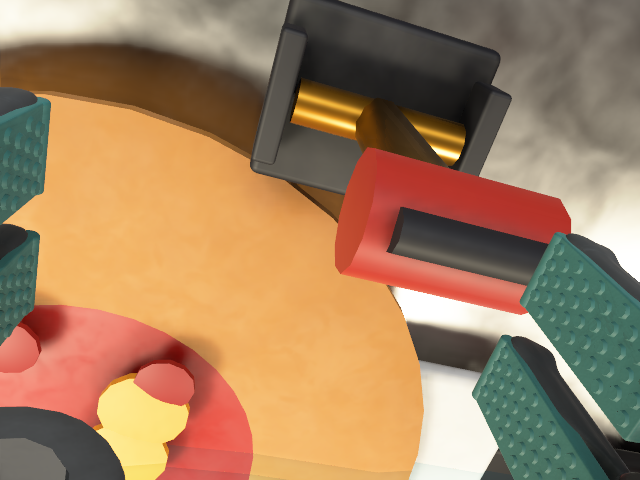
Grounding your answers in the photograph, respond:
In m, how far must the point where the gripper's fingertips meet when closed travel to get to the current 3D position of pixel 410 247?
0.051

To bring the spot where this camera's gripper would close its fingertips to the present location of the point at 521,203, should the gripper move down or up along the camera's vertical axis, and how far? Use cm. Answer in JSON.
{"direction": "up", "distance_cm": 1.9}

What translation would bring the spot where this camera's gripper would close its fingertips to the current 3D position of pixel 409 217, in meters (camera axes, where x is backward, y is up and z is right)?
(-0.038, 0.014, 0.033)

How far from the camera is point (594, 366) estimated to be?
10.6 centimetres

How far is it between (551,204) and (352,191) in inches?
2.74

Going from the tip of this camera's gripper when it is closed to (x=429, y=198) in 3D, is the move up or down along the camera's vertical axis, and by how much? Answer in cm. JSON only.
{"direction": "up", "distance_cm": 2.0}

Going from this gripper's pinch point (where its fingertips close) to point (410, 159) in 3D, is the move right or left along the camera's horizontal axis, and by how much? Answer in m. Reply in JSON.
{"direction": "right", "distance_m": 0.037}

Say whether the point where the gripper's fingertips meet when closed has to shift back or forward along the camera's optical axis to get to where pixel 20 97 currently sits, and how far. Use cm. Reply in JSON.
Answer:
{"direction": "back", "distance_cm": 2.8}

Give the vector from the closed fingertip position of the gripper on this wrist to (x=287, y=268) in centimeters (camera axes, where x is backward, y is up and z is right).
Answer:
(-31.5, -1.6, -2.0)

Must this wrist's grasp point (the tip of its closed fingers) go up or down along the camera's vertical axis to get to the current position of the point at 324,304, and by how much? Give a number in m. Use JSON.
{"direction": "down", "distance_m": 0.048}

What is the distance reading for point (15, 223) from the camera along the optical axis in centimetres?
41.2

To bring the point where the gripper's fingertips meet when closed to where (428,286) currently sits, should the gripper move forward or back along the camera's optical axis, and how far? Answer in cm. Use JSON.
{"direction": "forward", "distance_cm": 5.9}

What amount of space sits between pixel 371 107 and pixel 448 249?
17.3 centimetres

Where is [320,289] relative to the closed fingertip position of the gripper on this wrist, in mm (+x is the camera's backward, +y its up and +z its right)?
(-325, -34, 7)

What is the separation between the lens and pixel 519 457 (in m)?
0.123

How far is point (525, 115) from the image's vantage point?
47.9cm

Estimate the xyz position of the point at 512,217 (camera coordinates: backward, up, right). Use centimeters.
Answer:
(-18.1, 0.7, 6.3)

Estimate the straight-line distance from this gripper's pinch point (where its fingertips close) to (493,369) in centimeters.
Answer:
5.8

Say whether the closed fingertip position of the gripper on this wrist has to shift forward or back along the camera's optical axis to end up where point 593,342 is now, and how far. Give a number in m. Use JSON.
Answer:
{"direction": "back", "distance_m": 0.020}
